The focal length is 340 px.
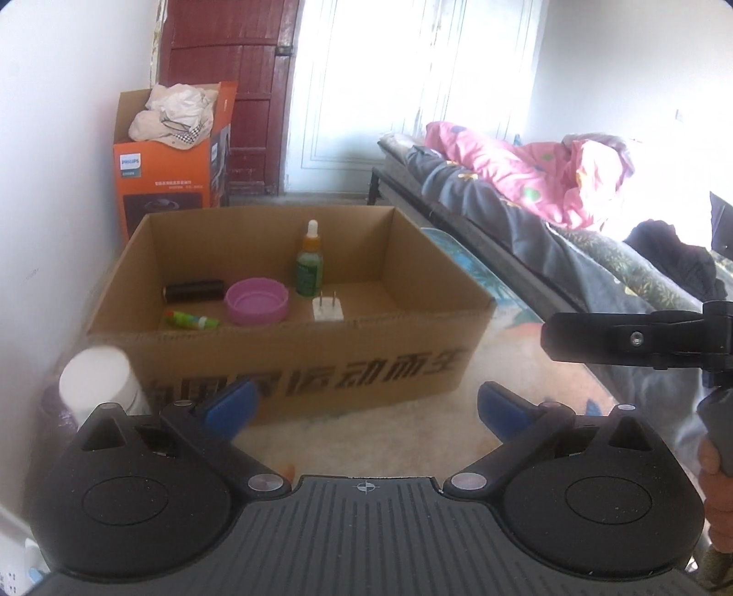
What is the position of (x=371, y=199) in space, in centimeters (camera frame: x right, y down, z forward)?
(1.5, -47.7, 154.6)

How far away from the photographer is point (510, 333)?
0.424 m

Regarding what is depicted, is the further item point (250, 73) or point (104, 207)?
point (250, 73)

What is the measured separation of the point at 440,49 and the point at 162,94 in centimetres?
164.1

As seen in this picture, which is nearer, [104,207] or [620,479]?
[620,479]

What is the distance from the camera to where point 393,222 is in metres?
0.424

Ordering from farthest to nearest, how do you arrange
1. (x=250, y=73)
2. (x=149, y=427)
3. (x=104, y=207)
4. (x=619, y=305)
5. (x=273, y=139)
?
(x=273, y=139) > (x=250, y=73) > (x=104, y=207) > (x=619, y=305) > (x=149, y=427)

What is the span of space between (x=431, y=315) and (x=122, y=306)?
241 millimetres

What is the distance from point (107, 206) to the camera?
1089mm

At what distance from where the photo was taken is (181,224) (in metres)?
0.339

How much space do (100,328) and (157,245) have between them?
192 mm

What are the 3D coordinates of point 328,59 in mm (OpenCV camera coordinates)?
(-228, -1392, 1607)

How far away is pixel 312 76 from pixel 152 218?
1.790 metres

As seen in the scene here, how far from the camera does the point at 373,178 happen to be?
4.864ft

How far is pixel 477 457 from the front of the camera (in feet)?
0.873

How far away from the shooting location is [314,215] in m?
0.390

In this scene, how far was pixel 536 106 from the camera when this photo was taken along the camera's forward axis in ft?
6.918

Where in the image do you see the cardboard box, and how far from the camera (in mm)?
[293,352], 221 mm
